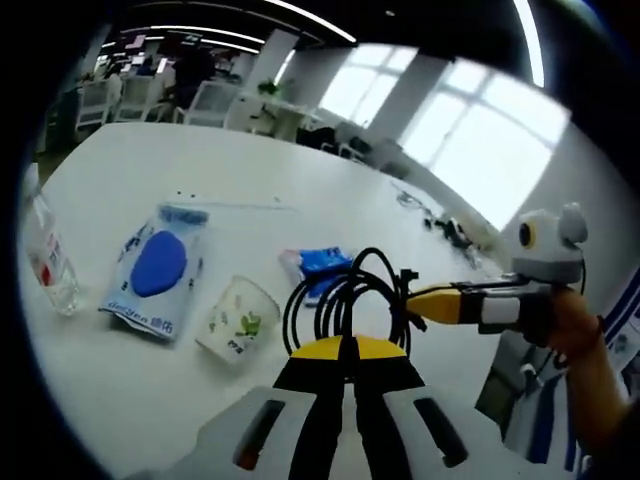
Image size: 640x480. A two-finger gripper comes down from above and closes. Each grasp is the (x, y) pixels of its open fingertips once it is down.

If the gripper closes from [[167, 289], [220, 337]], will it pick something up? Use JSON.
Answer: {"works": false, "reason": "finger_hits_object"}

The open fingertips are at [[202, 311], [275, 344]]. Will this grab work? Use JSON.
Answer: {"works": true}

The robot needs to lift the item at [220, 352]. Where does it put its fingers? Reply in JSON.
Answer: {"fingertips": [[206, 303], [269, 350]]}

